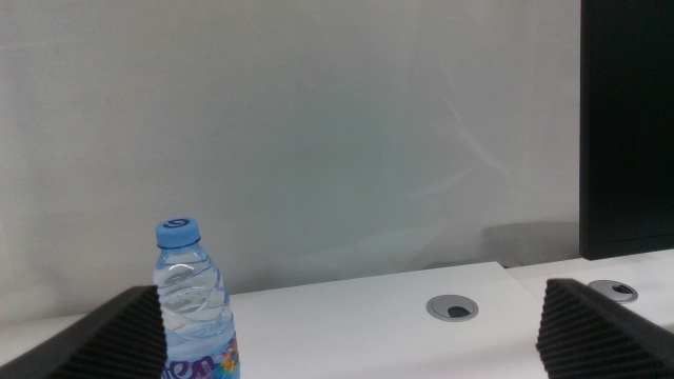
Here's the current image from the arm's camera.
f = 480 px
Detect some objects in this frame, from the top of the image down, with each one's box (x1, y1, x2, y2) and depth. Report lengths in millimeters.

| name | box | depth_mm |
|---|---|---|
| black monitor | [579, 0, 674, 260] | 403 |
| clear plastic water bottle | [154, 218, 240, 379] | 348 |

